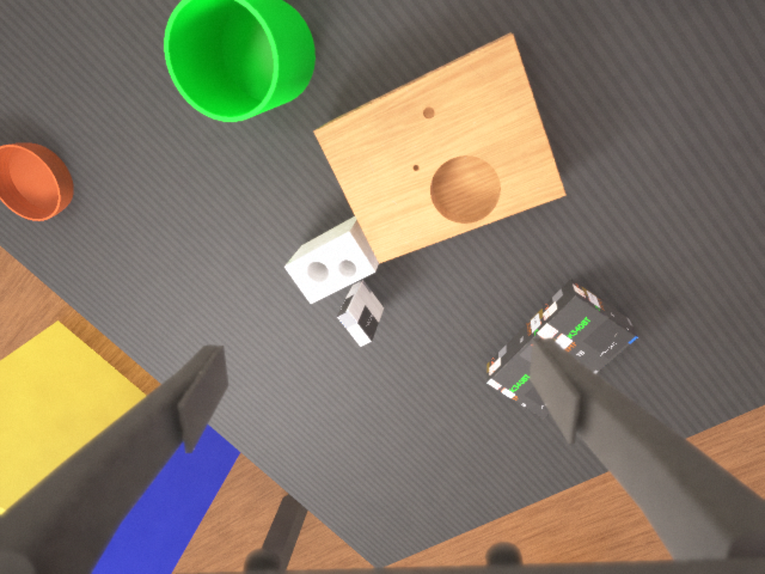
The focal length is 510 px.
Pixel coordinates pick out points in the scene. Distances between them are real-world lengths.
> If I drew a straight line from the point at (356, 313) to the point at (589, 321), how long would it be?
Approx. 196 millimetres
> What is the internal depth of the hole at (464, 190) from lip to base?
Approx. 20 millimetres
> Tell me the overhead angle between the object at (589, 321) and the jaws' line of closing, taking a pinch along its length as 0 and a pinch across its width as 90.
Approx. 57°
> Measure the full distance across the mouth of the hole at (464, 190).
Approx. 52 millimetres
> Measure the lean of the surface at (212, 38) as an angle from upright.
Approx. 0°
